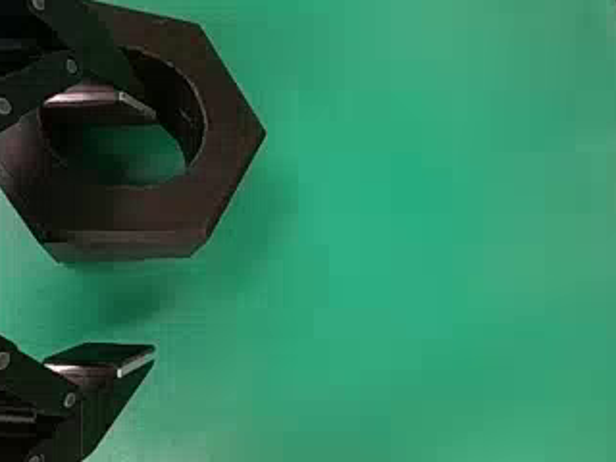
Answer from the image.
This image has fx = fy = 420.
**How far from the camera would you say the nut at (235, 135) is? Measure in cm.**
16.4 centimetres.

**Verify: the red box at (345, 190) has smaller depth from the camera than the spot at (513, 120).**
Red box not found.

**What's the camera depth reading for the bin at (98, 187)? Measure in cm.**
No bin visible.

